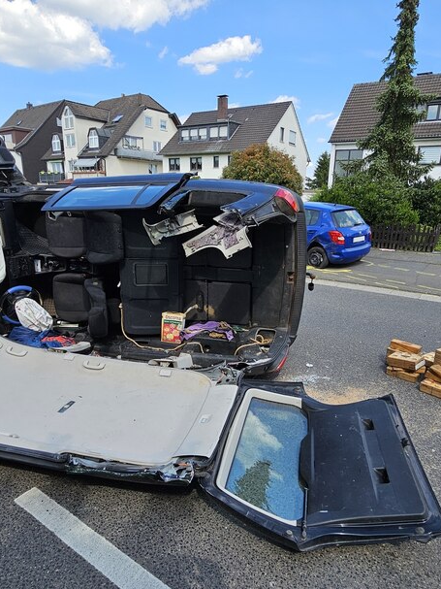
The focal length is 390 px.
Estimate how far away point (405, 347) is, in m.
4.305
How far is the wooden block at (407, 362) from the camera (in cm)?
414.8
